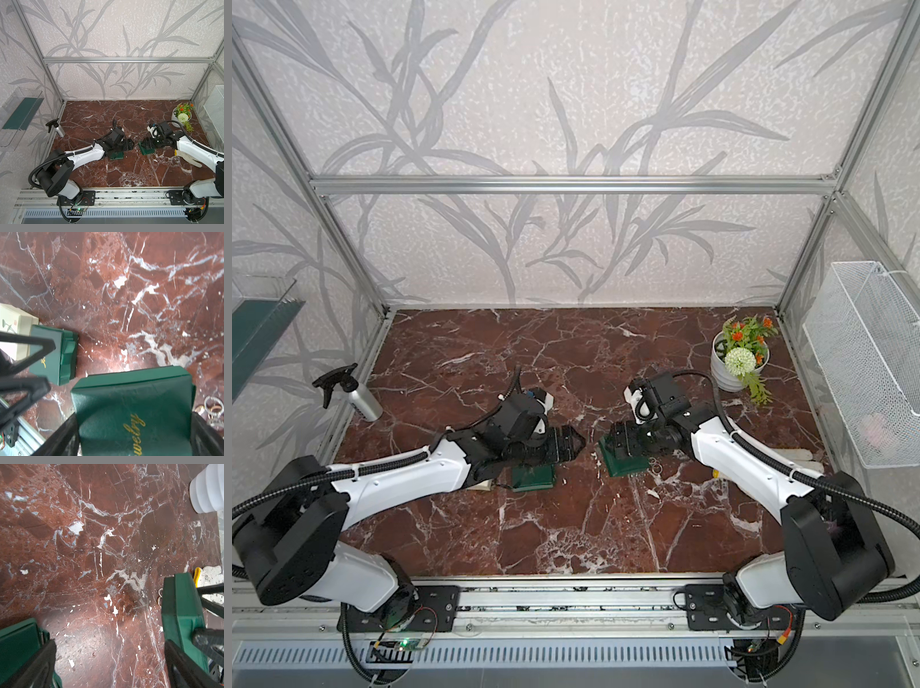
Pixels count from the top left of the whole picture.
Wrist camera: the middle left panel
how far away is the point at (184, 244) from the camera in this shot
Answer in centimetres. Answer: 14 cm.
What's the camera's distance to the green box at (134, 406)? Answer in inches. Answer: 3 in.
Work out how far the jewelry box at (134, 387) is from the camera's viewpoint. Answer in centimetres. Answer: 8 cm.
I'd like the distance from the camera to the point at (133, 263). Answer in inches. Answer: 7 in.
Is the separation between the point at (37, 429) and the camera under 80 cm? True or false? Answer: True.
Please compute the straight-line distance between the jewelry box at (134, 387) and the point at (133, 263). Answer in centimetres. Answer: 17 cm.
